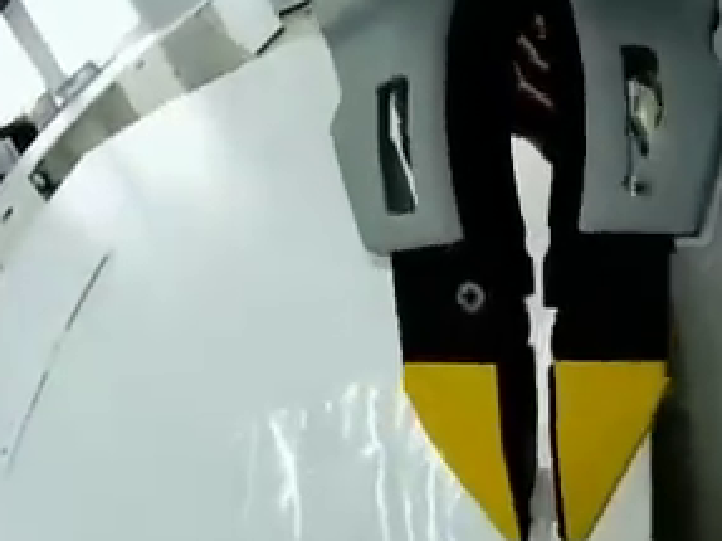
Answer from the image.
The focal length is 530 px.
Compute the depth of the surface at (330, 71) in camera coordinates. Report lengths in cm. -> approximately 65.2 centimeters
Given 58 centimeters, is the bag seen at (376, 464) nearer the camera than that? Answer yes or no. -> yes
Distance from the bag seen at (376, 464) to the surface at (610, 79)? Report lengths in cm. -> approximately 20.3 centimeters
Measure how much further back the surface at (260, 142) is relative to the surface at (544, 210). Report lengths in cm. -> approximately 29.0 centimeters
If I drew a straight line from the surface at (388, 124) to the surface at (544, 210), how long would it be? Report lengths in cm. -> approximately 21.4 centimeters
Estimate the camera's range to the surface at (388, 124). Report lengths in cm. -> approximately 10.8 centimeters
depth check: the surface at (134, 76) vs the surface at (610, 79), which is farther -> the surface at (134, 76)
